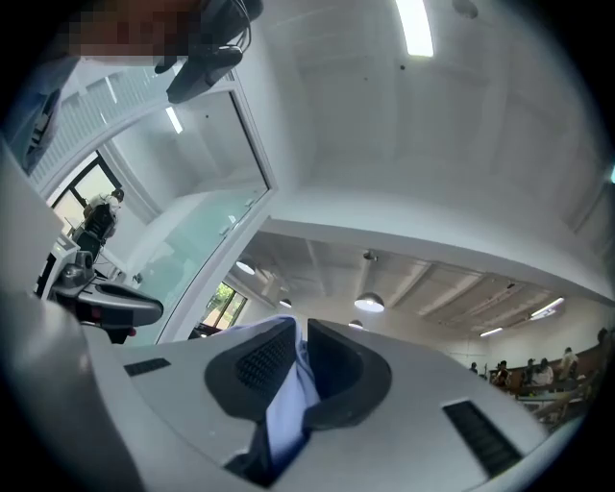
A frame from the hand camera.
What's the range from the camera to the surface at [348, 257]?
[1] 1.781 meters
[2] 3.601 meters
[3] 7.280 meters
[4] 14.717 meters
[2] 3.601 meters

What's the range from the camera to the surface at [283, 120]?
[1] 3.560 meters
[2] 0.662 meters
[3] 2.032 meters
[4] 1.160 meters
[4] 1.160 meters

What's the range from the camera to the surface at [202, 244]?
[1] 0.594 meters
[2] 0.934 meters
[2] 0.934 meters

